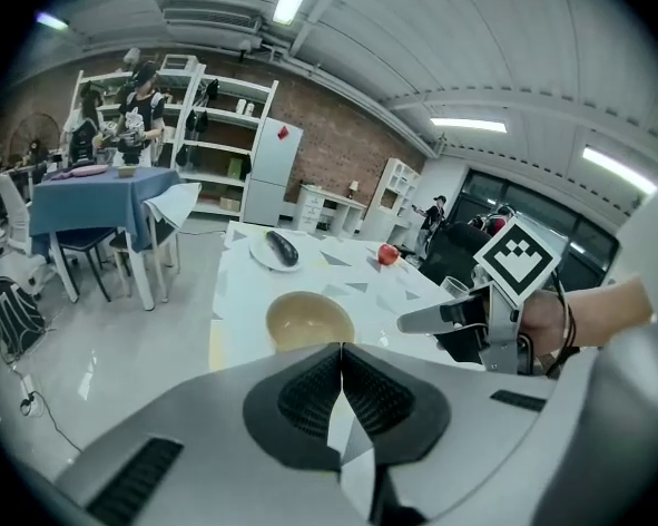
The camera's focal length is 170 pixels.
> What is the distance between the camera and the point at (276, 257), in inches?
15.7
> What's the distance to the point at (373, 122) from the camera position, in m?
2.627
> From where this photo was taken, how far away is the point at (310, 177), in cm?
285.9
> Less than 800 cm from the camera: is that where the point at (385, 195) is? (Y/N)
Y
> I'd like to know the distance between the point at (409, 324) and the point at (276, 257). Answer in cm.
31.9
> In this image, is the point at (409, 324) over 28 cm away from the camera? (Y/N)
N
